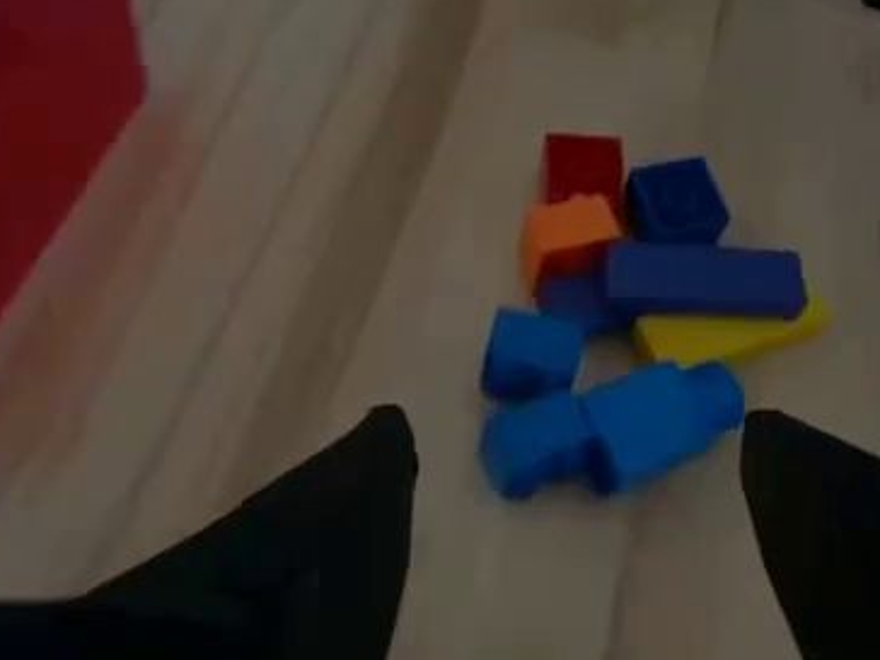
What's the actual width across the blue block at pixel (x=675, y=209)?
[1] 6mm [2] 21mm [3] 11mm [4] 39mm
[4]
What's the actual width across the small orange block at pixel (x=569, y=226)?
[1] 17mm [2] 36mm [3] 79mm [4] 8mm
[2]
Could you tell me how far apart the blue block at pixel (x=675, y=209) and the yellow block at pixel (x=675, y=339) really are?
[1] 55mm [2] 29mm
[1]
